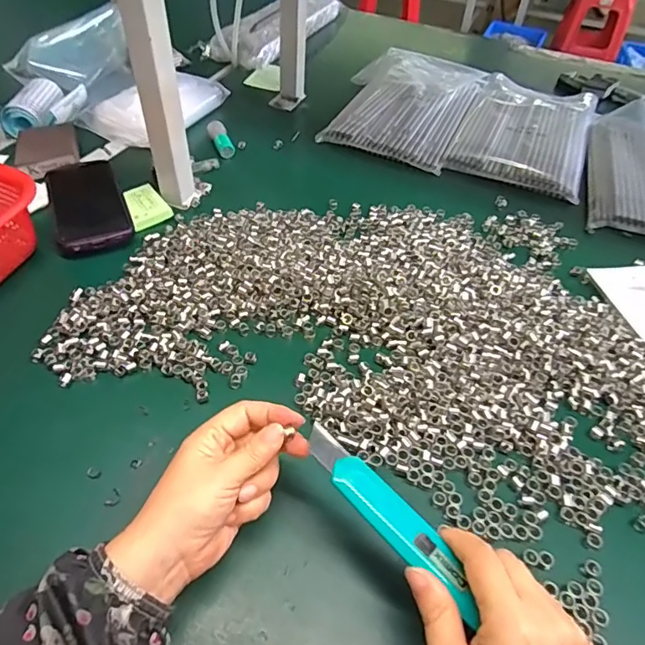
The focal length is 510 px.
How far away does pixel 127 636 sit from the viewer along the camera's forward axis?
0.267 meters

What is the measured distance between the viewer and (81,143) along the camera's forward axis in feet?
2.395

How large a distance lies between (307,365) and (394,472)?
0.121 m

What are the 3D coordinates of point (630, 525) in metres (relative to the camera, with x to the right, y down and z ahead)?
(0.231, 0.153, 0.380)

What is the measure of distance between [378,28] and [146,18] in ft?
2.736

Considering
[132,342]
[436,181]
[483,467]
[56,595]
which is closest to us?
[56,595]

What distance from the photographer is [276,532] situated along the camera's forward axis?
355 millimetres

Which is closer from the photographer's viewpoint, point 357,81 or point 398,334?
point 398,334

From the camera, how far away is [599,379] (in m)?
0.455

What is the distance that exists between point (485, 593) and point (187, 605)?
189mm

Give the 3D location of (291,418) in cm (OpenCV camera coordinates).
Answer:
(-2.1, 6.5, 34.2)

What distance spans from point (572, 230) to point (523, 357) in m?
0.262

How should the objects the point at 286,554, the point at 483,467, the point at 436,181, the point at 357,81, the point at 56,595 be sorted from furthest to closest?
the point at 357,81 > the point at 436,181 > the point at 483,467 > the point at 286,554 > the point at 56,595

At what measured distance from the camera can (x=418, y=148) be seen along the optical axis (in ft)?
2.388

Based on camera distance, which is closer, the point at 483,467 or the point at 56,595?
the point at 56,595

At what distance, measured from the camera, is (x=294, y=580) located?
1.107 ft

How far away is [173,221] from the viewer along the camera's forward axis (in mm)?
594

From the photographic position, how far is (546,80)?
963 mm

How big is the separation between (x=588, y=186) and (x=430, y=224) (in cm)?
24.9

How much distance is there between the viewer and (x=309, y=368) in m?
0.452

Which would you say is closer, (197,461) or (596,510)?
(197,461)

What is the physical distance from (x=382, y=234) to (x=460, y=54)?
27.89 inches

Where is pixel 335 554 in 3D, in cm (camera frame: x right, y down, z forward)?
(0.9, 16.0, 34.8)
